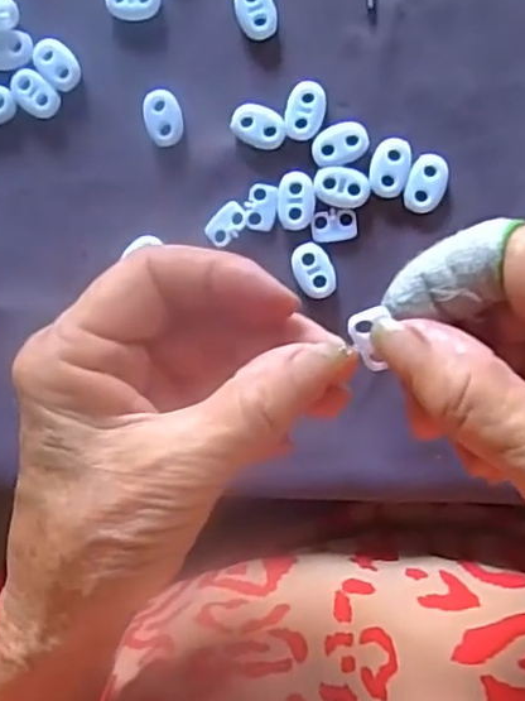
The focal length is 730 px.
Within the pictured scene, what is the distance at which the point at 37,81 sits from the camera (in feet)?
0.992

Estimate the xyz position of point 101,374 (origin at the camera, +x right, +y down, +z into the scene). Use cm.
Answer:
(-4.4, 0.7, 19.9)

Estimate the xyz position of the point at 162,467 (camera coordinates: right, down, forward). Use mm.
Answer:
(-26, 31, 189)

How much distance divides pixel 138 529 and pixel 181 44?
206 millimetres

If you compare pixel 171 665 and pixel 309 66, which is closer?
pixel 171 665

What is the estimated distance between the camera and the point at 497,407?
0.568ft

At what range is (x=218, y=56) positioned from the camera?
299 millimetres

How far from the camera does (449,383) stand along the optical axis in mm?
177

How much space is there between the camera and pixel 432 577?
0.302 metres

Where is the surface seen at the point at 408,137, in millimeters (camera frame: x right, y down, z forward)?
(58, -85, 295)

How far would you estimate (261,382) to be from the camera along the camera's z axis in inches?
7.61

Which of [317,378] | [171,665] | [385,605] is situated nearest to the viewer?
[317,378]

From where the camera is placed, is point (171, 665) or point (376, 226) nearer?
point (171, 665)

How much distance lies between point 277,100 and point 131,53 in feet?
0.212

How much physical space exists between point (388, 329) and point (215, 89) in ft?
0.515

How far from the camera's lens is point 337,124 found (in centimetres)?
29.5

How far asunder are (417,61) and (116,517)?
0.704ft

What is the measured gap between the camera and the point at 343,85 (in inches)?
11.64

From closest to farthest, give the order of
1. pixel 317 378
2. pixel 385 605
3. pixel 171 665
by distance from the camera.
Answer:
pixel 317 378 < pixel 171 665 < pixel 385 605

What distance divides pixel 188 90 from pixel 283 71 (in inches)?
1.55

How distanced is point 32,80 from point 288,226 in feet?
0.404

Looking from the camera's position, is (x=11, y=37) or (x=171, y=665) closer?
(x=171, y=665)

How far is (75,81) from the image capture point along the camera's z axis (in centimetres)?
30.4
